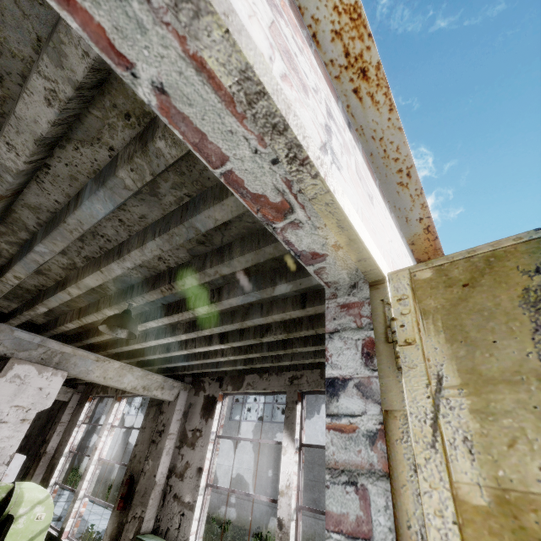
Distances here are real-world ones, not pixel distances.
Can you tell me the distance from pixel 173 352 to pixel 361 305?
4498 millimetres

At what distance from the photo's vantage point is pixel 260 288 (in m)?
2.73

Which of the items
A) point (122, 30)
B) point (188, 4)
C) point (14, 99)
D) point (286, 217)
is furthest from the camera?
point (14, 99)

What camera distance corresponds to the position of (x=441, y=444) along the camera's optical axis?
0.80 metres

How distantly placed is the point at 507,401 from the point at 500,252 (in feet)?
1.63

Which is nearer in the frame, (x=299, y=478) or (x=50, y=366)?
(x=299, y=478)

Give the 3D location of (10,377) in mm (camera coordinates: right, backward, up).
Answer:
(-3900, -4059, -1604)

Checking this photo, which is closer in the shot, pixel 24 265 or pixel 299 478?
pixel 24 265

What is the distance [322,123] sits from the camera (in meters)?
1.08

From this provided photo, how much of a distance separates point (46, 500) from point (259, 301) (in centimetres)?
768

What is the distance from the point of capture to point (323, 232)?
1093mm

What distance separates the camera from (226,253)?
2.42 meters

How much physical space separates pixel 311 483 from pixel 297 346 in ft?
41.7

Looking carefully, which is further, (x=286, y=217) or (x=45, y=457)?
(x=45, y=457)

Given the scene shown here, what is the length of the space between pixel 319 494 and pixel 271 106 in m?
16.0

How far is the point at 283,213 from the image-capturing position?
103 centimetres

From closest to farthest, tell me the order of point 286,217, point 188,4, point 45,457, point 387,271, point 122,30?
point 188,4, point 122,30, point 286,217, point 387,271, point 45,457

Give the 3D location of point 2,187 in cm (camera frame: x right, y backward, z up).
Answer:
(-193, -195, 60)

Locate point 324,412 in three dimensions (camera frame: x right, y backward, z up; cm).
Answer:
(282, -1420, -743)

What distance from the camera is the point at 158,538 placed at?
479cm

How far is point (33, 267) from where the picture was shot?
2.89 metres

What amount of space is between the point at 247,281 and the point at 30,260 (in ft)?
7.33

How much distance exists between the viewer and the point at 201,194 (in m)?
1.98
